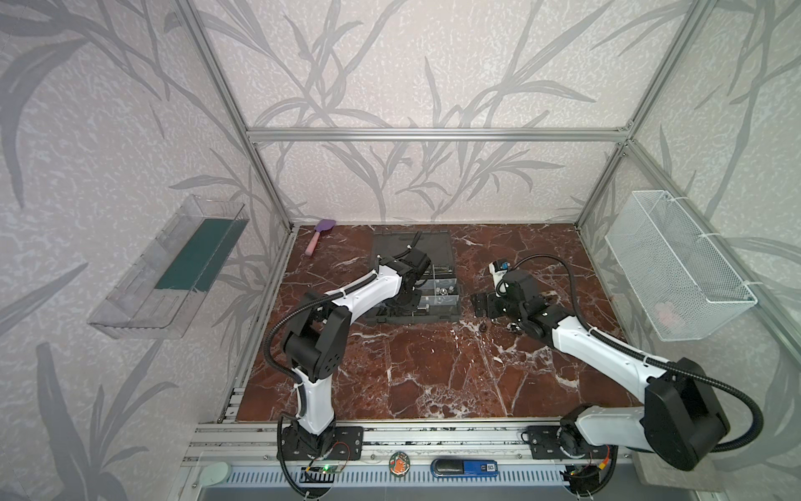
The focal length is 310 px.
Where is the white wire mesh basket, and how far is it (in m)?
(694, 299), 0.621 m
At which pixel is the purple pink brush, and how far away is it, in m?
(325, 223), 1.255 m
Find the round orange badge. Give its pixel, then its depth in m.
(400, 462), 0.722 m
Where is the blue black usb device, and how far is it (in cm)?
(444, 466), 67.3 cm
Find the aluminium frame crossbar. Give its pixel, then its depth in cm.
(570, 135), 96.4 cm
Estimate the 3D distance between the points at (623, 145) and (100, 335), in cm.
138.3
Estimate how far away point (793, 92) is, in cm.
56.9
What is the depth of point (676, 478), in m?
0.681
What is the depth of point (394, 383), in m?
0.850
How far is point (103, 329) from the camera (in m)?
0.540
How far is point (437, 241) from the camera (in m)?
1.182
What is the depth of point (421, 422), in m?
0.796
